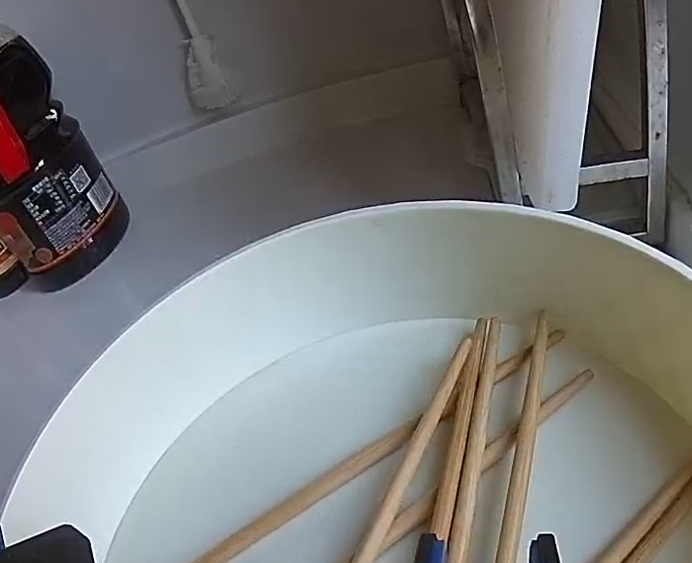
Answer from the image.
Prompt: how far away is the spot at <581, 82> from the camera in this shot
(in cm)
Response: Approximately 19.0 cm.

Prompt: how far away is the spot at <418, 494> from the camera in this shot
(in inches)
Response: It's roughly 8.2 in from the lens.

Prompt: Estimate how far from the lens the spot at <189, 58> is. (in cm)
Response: It's about 44.0 cm away.

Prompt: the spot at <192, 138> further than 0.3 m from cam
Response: yes

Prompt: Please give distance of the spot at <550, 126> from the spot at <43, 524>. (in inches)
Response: ~9.7 in

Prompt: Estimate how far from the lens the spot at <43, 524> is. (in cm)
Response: It's about 21.3 cm away.

